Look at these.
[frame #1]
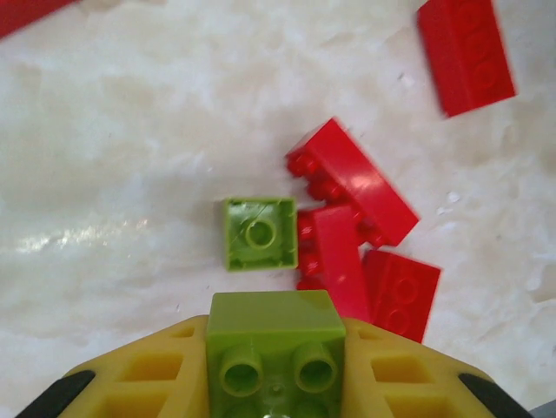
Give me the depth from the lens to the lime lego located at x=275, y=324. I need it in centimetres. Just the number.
7.5

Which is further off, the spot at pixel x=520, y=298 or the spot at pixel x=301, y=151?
spot at pixel x=520, y=298

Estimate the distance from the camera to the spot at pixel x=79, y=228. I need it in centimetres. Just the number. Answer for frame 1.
15.2

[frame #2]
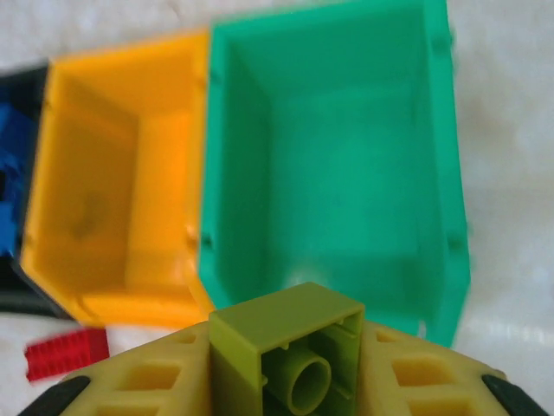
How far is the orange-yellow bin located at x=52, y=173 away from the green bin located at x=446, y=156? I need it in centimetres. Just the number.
22.8

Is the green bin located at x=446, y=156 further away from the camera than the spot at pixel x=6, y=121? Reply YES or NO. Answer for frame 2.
NO

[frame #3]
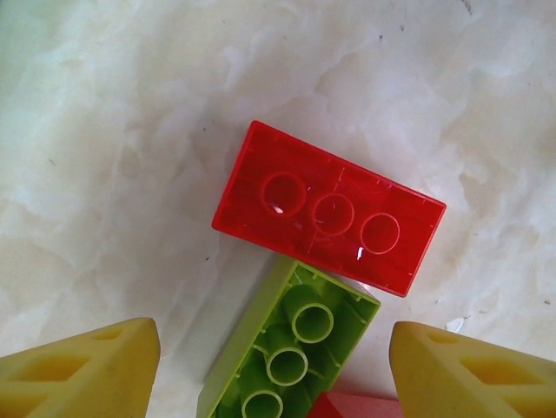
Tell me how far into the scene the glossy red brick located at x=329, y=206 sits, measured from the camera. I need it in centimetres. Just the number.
9.9

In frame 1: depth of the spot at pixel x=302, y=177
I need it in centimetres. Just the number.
17.6

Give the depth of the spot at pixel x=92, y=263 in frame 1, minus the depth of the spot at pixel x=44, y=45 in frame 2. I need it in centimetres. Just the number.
-20.0

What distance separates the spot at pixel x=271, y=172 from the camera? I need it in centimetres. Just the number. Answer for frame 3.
9.5

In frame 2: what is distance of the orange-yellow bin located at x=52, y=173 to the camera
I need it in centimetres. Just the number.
21.7

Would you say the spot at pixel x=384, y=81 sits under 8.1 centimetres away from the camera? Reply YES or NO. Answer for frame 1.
NO

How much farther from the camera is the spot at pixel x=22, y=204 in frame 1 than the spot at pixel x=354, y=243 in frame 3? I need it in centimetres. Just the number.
4.4

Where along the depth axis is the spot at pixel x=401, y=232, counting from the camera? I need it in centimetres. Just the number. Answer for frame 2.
21.6

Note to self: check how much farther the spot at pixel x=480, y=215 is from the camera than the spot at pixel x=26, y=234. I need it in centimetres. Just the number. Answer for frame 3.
2.1

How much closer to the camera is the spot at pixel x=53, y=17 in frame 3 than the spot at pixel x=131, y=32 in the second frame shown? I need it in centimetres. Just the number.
21.6

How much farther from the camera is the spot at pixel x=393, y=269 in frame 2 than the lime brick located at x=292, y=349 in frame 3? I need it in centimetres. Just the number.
10.9

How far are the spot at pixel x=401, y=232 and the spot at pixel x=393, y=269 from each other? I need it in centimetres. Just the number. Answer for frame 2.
2.4

